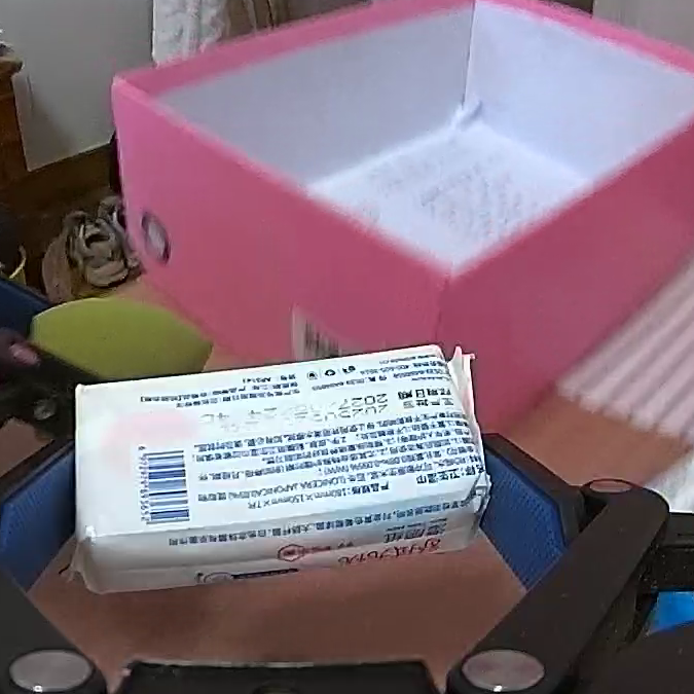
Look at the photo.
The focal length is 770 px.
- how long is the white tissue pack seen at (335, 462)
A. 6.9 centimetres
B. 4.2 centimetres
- A
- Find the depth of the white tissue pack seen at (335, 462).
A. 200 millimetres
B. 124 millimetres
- B
